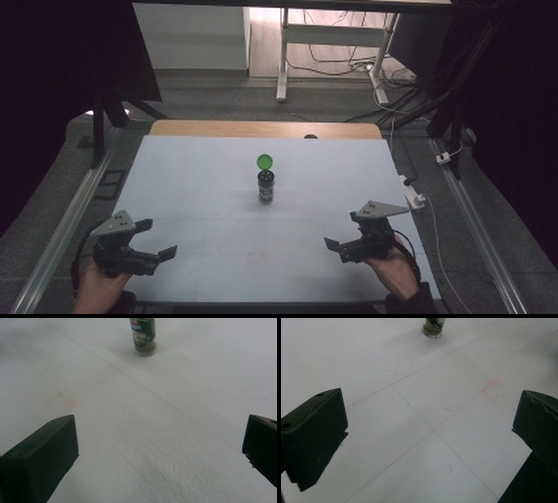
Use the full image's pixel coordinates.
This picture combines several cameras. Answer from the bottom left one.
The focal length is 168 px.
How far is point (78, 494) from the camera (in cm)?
17.9
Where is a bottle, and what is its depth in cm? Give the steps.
Position in the image: (144, 336)
Endpoints: (133, 337), (155, 336)
Apparent span = sqrt((155 - 133)^2 + (337 - 336)^2) = 22 px
Real span ≈ 3.4 cm
Depth = focal length * real span / apparent span = 168 * 3.4 / 22 = 26.0 cm
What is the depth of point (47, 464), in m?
0.06
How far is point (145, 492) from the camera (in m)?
0.17
